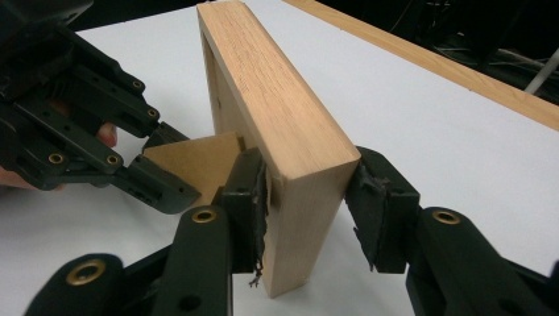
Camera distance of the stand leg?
15.6 centimetres

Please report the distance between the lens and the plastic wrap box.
not found

